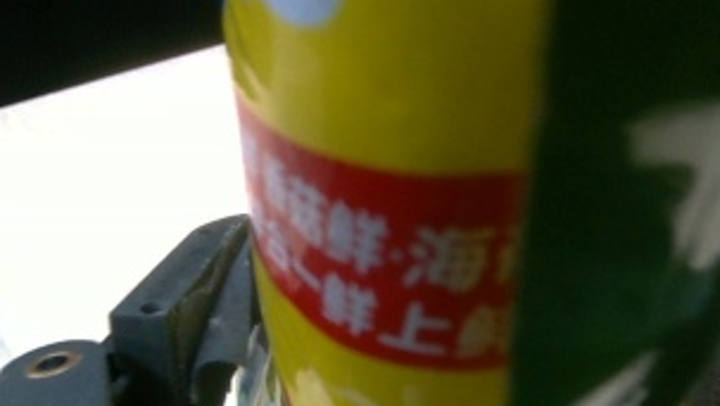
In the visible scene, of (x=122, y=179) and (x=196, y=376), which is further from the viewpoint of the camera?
(x=122, y=179)

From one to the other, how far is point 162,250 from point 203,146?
134mm

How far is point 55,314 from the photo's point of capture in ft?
0.73

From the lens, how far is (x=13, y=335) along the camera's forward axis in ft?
0.70

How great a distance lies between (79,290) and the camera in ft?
0.78

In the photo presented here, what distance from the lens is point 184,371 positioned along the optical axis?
0.226 ft

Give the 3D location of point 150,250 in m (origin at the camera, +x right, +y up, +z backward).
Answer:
(-0.103, -0.024, -0.259)

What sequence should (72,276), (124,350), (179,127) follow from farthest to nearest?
(179,127)
(72,276)
(124,350)

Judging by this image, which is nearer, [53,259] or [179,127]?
[53,259]

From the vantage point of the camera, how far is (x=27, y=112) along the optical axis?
496 millimetres

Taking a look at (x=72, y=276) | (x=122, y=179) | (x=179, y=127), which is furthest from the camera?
(x=179, y=127)

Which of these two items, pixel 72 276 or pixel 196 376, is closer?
pixel 196 376

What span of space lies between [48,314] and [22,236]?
0.09m

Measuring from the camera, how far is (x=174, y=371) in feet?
0.22

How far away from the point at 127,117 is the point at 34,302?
0.833 feet

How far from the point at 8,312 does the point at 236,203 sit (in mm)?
115

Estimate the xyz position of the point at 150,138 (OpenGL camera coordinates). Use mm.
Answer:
(-158, 48, -399)

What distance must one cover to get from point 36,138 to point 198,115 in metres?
0.13

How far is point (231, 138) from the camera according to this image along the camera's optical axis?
381mm

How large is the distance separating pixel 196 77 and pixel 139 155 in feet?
0.64

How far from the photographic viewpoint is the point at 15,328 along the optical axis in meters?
0.22

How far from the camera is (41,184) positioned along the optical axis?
35.0 cm

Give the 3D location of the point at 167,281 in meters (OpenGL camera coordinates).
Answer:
(-0.027, -0.011, -0.074)
